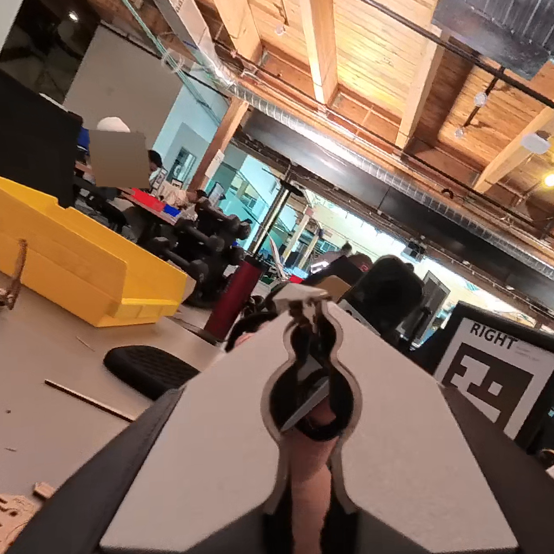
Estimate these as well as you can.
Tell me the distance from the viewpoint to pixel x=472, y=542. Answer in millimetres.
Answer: 57
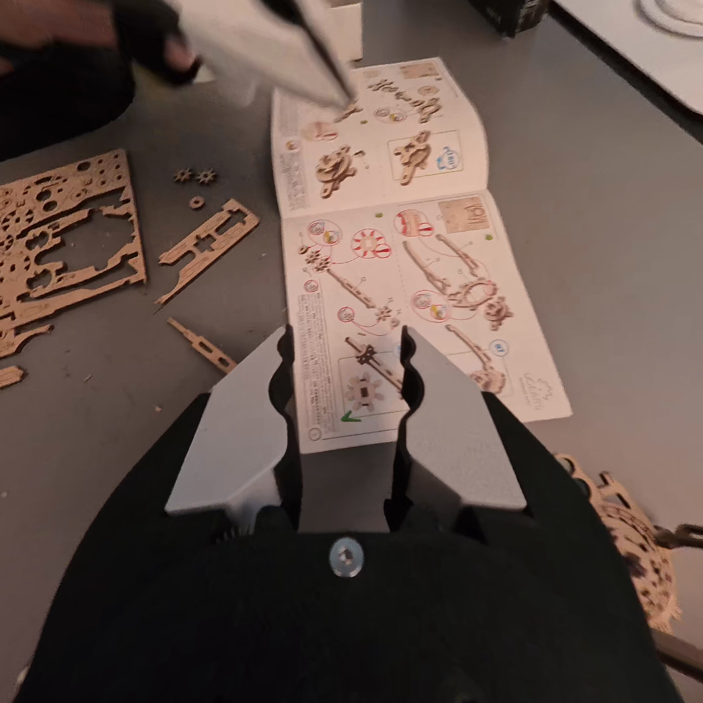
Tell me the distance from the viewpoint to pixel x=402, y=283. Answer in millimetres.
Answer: 182
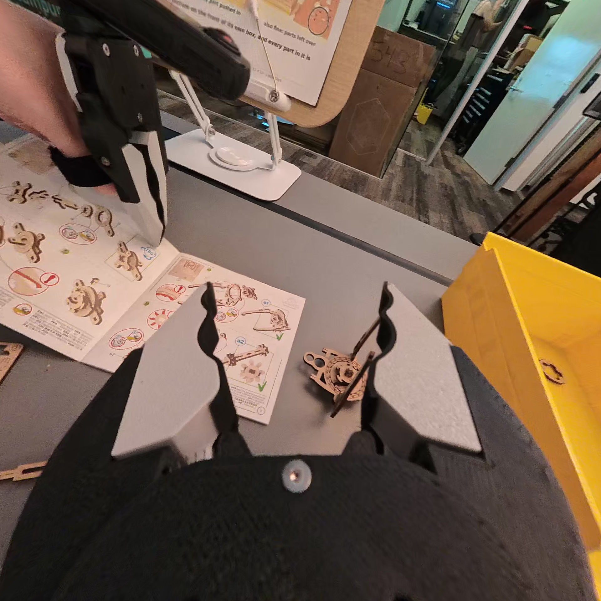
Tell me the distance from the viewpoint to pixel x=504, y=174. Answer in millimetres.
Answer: 3223
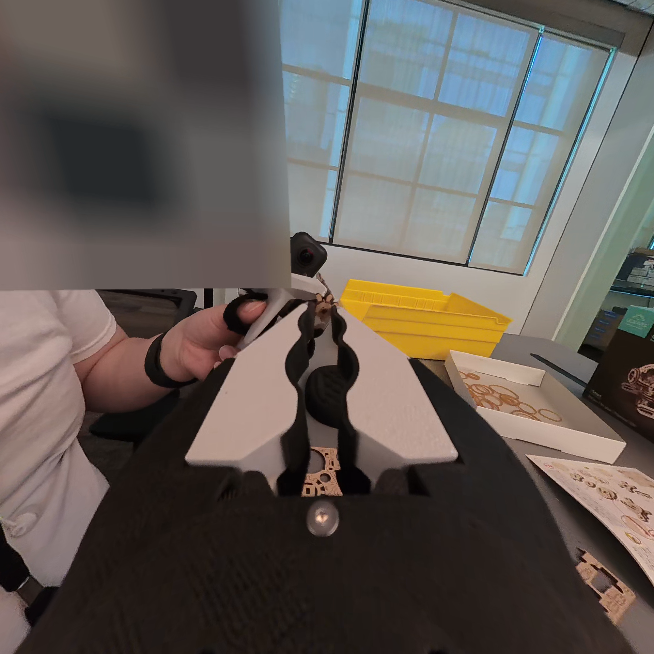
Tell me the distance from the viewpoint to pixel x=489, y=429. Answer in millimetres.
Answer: 71
